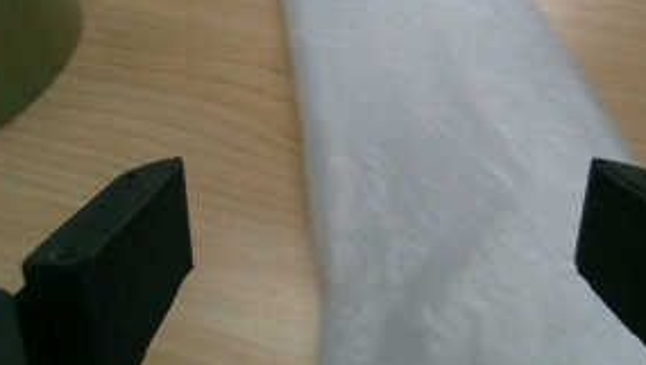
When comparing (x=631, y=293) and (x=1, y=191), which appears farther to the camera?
(x=1, y=191)

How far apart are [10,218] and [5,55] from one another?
0.07 m

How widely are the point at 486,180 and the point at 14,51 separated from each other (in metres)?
0.18

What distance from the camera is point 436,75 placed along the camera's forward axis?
0.658 ft

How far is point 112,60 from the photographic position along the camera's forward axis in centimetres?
22.2

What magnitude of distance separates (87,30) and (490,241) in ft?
0.68

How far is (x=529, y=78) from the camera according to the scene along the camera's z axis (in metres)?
0.20

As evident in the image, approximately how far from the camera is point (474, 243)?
15.5 cm

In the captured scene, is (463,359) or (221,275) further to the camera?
(221,275)

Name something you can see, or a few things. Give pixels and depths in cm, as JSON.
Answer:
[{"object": "folded white bag", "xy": [438, 132], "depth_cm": 18.3}]

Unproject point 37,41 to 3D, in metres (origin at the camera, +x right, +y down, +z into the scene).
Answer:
(-0.117, -0.058, 0.201)

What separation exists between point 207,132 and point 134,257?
119 mm

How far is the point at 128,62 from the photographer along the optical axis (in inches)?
8.68

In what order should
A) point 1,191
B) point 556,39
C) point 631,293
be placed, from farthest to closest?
point 556,39 → point 1,191 → point 631,293

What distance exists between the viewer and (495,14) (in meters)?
0.22

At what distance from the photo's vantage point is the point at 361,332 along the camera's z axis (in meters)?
0.14

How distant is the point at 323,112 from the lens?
0.621 ft

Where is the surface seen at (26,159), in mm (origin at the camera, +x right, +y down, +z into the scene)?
(-113, -9, 190)
